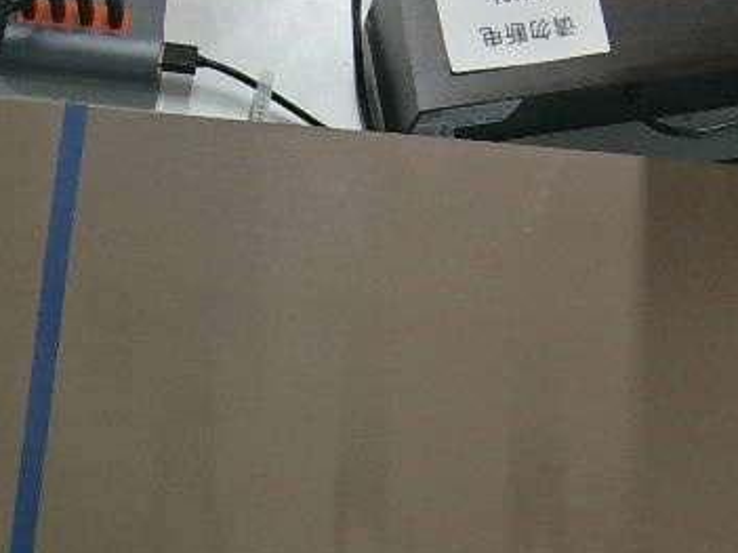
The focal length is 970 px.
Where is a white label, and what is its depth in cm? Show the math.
Position in the image: (524, 13)
Edges: (442, 27), (600, 2)
Size in the image = √((600 - 442)² + (27 - 2)²) = 160 px
True size ≈ 8.0 cm
Depth = focal length × true size / size in the image = 970 × 8.0 / 160 = 48.5 cm
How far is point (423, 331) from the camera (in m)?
0.416
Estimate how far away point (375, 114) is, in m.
0.527
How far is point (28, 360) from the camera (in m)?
0.407
